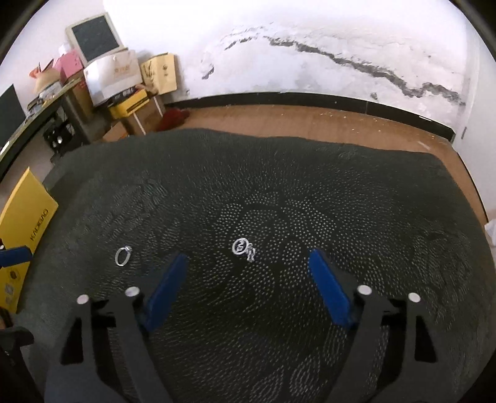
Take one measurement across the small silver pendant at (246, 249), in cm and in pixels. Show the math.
Real size: about 1.7 cm
Edges: (233, 243), (255, 253)
Size in pixels = sqrt((255 - 233)^2 + (253 - 243)^2) = 24 px
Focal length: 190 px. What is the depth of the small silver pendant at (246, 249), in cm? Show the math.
Distance = focal length * real size / size in pixels = 190 * 1.7 / 24 = 13.5 cm
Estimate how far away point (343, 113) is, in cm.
107.3
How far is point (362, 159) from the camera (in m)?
0.17
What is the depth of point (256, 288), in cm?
11.1
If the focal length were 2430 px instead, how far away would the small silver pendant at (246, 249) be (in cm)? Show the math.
Distance = focal length * real size / size in pixels = 2430 * 1.7 / 24 = 172.1 cm
